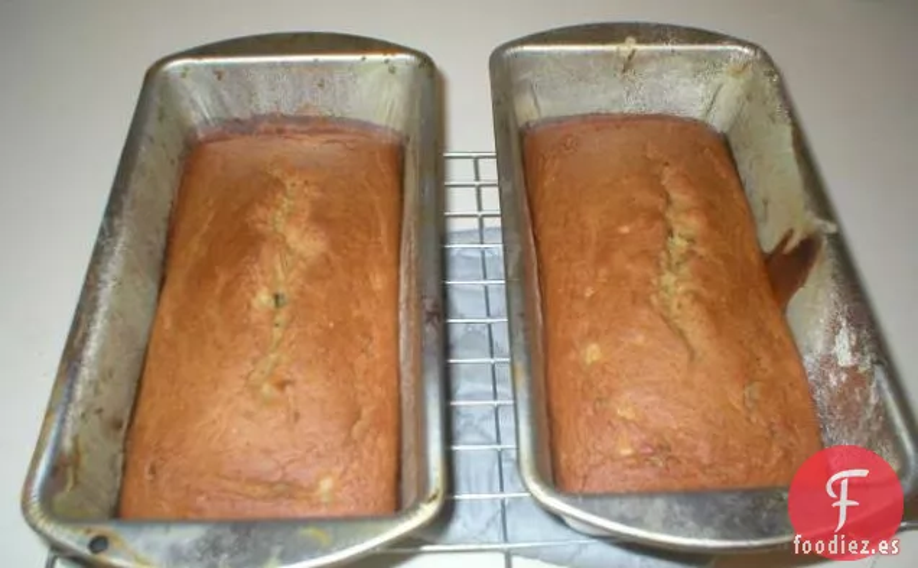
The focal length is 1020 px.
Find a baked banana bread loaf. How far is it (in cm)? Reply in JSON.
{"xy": [276, 333], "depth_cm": 43.2}
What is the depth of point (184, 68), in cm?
50.0
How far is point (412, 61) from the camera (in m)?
0.500
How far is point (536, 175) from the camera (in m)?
0.502
